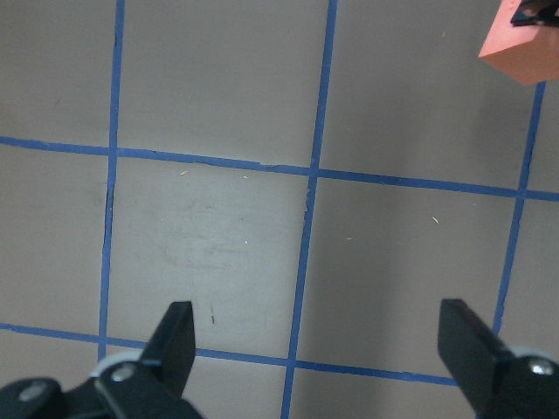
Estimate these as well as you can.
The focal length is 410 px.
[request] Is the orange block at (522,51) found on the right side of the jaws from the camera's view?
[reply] Yes
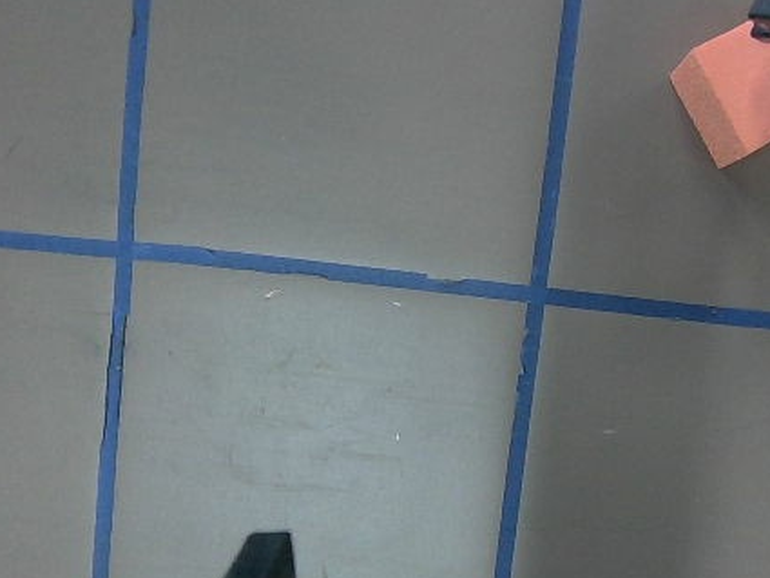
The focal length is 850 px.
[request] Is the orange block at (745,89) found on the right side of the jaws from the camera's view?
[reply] Yes
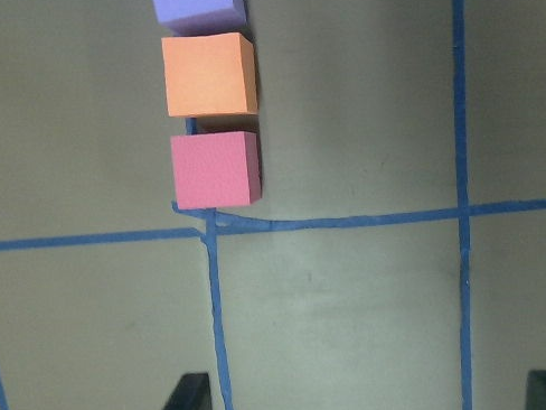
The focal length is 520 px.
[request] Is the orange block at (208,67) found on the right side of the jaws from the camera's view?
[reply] No
